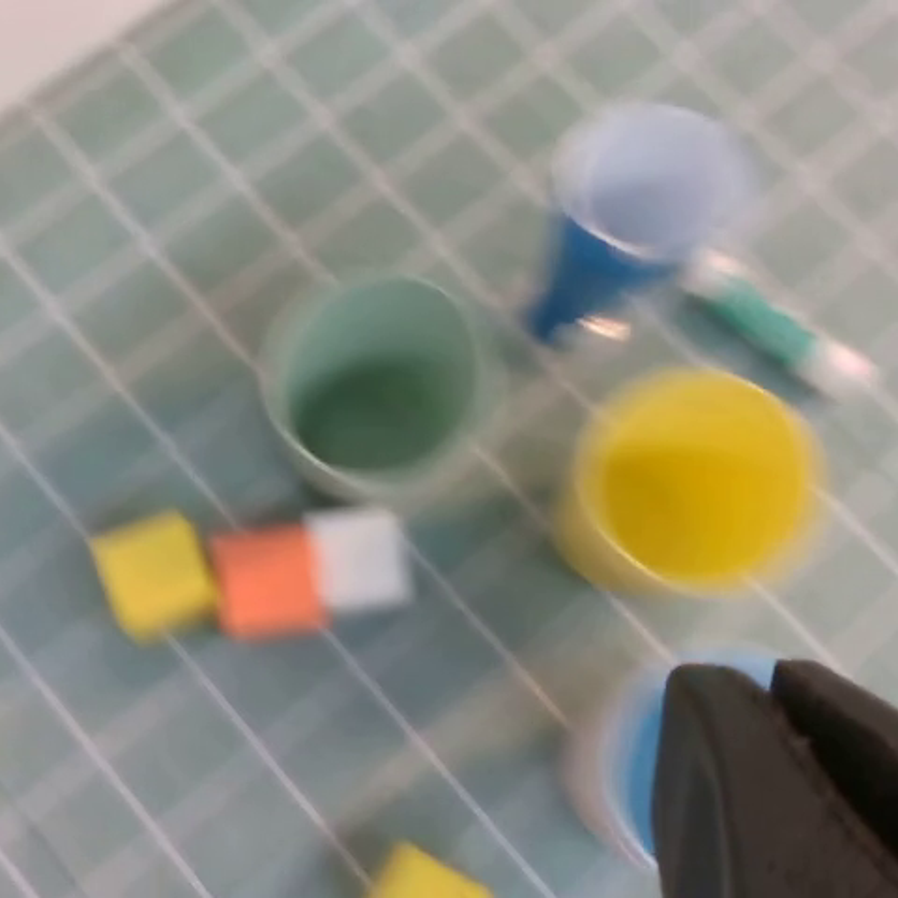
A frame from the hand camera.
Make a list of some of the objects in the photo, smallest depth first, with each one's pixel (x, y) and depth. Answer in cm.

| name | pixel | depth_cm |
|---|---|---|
| white and blue cup | [610, 760] | 34.8 |
| white and blue cup | [640, 188] | 40.0 |
| yellow cube | [156, 577] | 41.5 |
| orange cube | [266, 579] | 41.5 |
| white cube | [360, 556] | 42.7 |
| yellow cup | [687, 481] | 44.7 |
| green cup | [378, 391] | 47.7 |
| green marker | [724, 287] | 48.6 |

